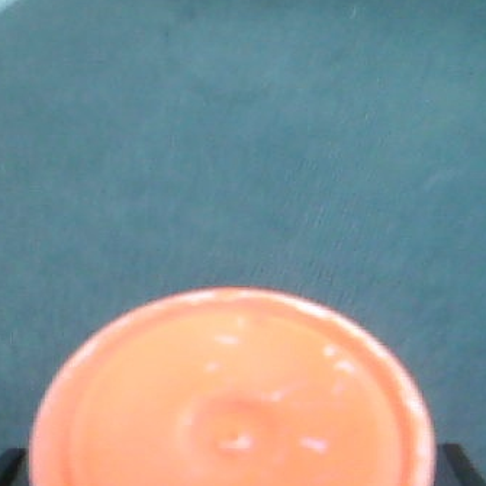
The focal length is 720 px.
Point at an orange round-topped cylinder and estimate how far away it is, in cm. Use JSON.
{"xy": [231, 444], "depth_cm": 8.0}
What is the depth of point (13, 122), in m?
0.377
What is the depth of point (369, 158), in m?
0.318
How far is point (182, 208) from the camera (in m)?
0.287
